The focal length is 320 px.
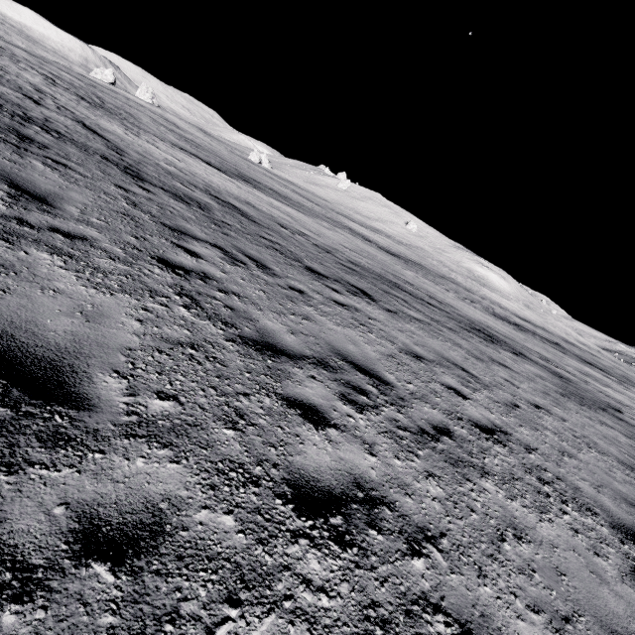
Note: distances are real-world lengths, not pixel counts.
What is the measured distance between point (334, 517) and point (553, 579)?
7.78 ft

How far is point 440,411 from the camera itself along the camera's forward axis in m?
5.14

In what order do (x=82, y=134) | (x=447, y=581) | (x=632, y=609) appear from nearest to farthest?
1. (x=447, y=581)
2. (x=632, y=609)
3. (x=82, y=134)

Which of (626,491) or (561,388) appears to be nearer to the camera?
(626,491)

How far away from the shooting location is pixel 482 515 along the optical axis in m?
3.33

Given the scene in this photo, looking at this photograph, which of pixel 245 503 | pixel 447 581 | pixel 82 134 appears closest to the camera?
pixel 245 503

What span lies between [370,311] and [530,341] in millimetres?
20112

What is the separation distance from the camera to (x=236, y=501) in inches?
83.6

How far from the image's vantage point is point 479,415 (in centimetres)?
583

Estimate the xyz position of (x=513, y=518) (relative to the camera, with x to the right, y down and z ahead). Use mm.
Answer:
(2187, 2242, 3543)

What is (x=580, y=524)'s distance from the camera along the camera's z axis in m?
4.14

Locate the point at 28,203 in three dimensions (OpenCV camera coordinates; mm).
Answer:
(-4032, -1584, 4426)

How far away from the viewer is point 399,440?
3.82 metres

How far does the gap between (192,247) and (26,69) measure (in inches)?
1010

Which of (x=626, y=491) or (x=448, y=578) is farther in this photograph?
(x=626, y=491)

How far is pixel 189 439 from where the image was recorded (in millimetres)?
2367

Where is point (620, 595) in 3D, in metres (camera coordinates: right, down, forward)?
(3.11, 2.86, 3.26)

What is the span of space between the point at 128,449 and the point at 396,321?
7888mm

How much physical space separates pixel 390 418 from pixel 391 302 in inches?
299

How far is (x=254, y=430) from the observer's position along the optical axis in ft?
9.12

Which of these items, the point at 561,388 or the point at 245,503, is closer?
the point at 245,503

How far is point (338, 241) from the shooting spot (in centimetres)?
2077

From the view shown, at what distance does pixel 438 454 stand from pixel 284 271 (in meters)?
5.57
